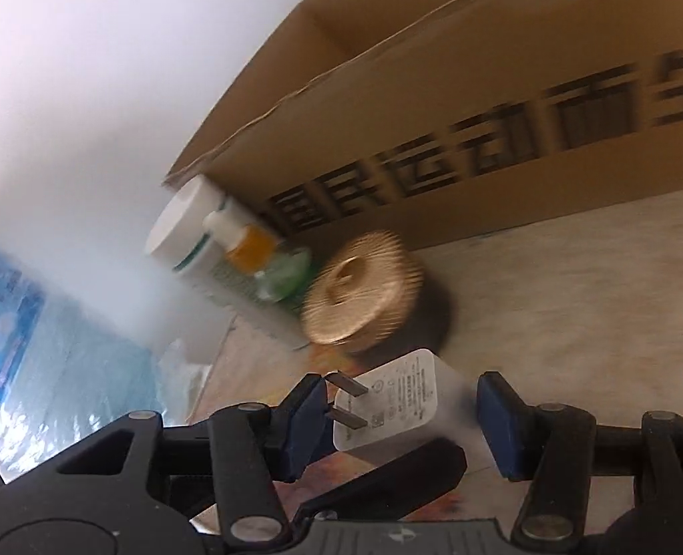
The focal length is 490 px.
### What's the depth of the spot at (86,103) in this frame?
30.3 inches

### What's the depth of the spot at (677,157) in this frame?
5.9 inches

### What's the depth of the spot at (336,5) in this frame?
14.4 inches

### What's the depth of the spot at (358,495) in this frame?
4.5 inches

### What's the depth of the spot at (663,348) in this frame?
5.5 inches

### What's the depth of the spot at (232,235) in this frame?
8.9 inches

